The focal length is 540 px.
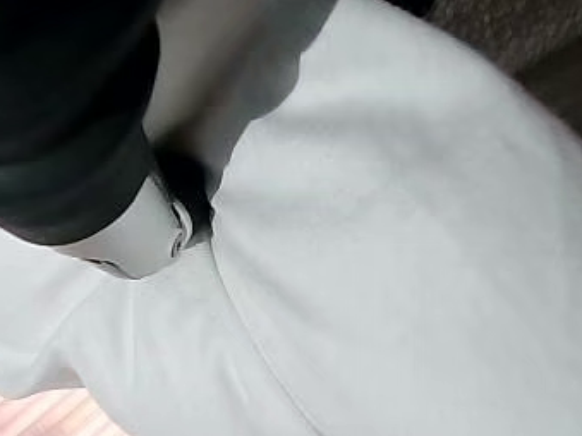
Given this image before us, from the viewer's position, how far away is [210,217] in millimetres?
114

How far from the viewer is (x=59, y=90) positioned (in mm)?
66

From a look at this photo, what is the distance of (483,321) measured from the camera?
98 mm

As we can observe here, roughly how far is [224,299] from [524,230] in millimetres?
58

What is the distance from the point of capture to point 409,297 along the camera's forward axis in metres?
0.097

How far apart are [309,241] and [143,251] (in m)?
0.030

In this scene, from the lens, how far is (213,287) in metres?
0.119

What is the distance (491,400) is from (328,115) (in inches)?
2.21

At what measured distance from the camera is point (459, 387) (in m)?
0.098

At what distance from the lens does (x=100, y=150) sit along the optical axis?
3.03 inches

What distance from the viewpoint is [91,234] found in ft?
0.275

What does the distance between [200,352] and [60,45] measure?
0.078m

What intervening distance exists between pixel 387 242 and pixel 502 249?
1.9 cm

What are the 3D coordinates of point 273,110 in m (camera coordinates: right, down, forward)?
(-0.003, -0.020, 0.103)

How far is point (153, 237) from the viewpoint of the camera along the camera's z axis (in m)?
0.095

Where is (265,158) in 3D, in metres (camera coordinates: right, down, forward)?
(-0.005, -0.011, 0.104)

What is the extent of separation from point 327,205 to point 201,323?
0.141 feet

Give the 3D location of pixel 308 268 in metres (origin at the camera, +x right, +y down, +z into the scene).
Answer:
(0.003, 0.009, 0.100)
